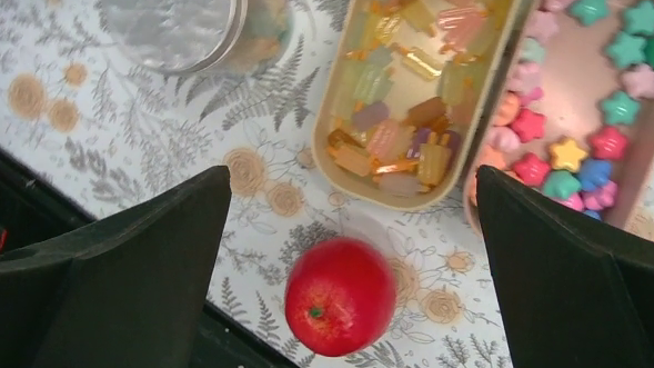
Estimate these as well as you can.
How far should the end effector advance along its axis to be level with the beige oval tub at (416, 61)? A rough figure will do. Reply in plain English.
In the gripper's forward direction, the gap from the tips to the beige oval tub at (416, 61) measures 15 cm.
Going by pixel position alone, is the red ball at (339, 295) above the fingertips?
No.
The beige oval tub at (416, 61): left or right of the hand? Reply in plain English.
To reach the beige oval tub at (416, 61), the hand has to go right.
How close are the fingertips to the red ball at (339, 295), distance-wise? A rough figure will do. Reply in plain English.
The Euclidean distance from the gripper fingertips to the red ball at (339, 295) is 16 cm.
